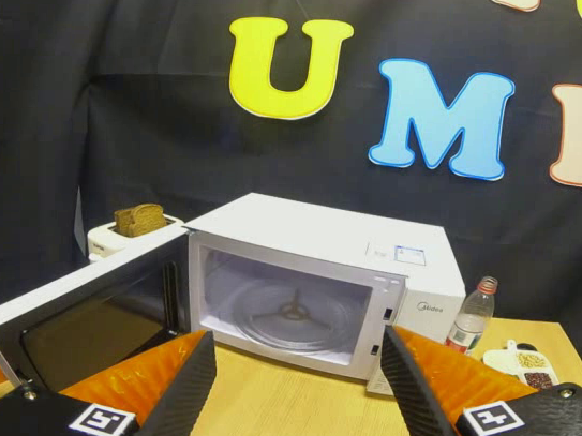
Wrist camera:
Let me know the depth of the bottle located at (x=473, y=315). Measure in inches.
roughly 19.1 in
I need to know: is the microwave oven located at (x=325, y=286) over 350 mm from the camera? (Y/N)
Y
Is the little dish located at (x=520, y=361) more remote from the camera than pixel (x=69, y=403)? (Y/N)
Y
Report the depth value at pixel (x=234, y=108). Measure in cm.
roughly 86.7 cm
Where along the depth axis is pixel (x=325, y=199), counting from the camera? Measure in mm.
roughly 863 mm
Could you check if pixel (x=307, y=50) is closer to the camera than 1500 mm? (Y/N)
Y
